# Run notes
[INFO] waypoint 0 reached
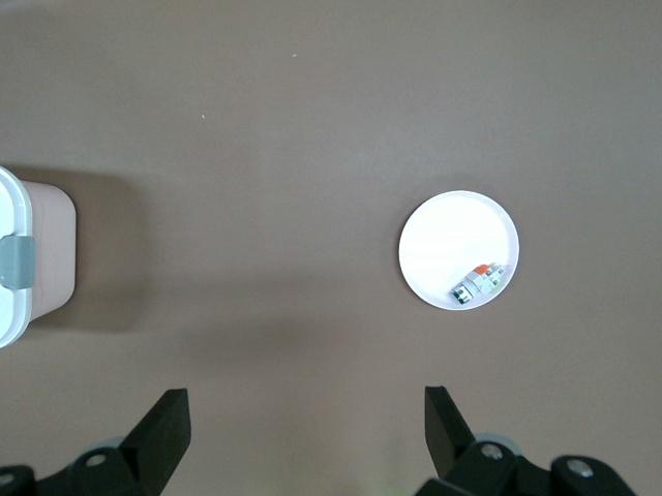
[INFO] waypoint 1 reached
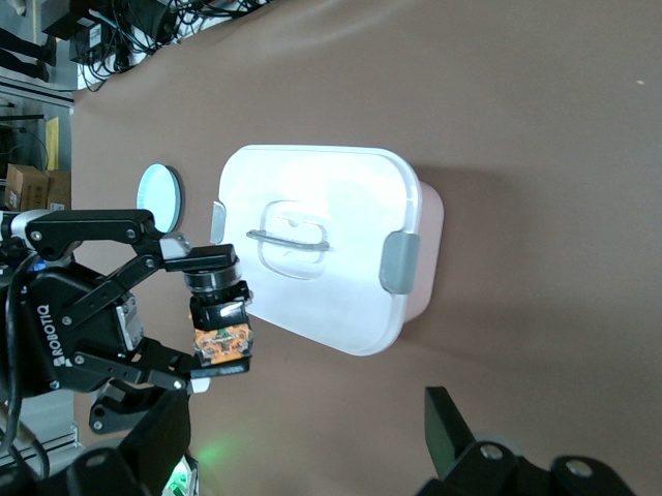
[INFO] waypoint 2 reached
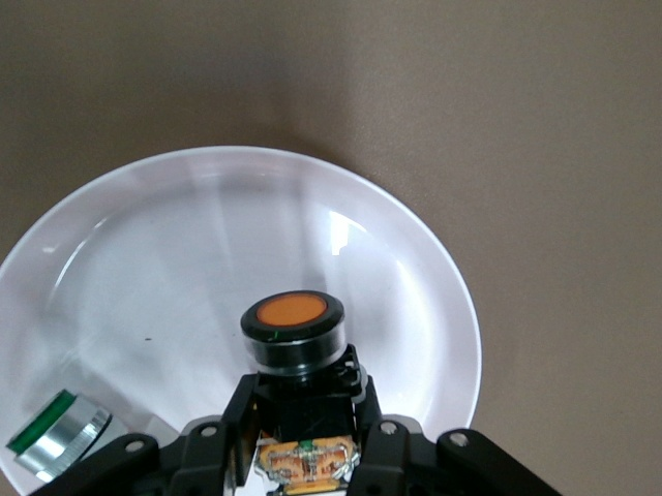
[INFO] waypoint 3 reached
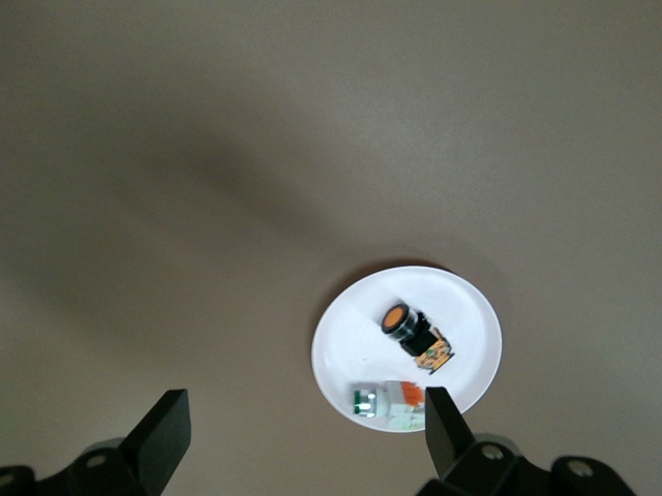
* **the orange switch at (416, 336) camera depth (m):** 0.370
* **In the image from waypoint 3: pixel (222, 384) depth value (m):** 0.416
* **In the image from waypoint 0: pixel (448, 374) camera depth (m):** 0.652
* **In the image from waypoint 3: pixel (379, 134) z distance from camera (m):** 0.345
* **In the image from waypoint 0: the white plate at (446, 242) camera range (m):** 0.627
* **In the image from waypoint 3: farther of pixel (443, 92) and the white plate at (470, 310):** white plate at (470, 310)
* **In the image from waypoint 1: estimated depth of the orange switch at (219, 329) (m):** 0.247
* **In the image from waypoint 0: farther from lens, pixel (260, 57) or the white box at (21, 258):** pixel (260, 57)
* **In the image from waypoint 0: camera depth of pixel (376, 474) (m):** 0.672
